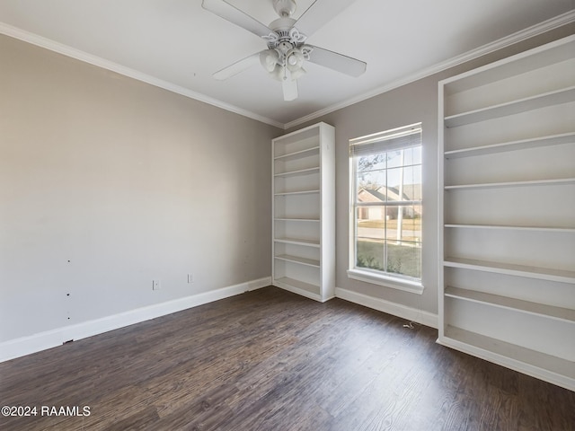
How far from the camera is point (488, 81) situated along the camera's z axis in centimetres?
219

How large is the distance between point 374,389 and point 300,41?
2.54 metres

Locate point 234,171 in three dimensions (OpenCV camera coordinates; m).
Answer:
(-0.81, -0.67, 3.69)

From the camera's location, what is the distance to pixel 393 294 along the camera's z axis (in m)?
2.92

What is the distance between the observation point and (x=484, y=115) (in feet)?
7.08

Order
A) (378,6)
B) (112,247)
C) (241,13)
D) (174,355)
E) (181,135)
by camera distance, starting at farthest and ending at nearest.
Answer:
(181,135) → (112,247) → (174,355) → (378,6) → (241,13)

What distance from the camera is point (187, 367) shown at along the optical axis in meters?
1.98

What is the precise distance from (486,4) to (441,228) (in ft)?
5.80

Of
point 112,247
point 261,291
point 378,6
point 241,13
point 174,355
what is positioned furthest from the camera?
point 261,291

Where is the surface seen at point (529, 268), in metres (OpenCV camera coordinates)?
(2.02, 0.44, 2.00)

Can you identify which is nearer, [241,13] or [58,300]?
[241,13]

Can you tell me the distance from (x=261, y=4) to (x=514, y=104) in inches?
84.7

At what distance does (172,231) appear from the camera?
304 centimetres

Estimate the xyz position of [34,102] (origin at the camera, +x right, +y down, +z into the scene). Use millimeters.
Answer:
(-2315, -1032, 2188)

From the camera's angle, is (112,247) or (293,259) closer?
(112,247)

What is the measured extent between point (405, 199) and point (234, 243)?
2.45 m

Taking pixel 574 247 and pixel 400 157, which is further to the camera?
pixel 400 157

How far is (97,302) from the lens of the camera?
2.50 m

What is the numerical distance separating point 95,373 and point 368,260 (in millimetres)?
3031

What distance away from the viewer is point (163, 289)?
295 centimetres

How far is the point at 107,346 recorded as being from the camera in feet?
7.48

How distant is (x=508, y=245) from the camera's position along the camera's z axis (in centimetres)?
215

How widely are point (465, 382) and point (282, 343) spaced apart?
149 centimetres
